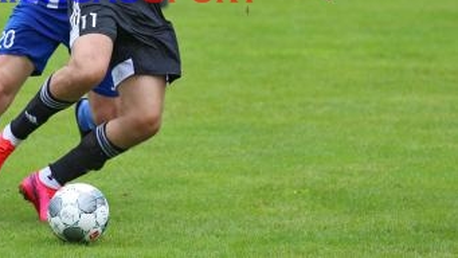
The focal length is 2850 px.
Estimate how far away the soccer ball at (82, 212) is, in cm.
1176.6
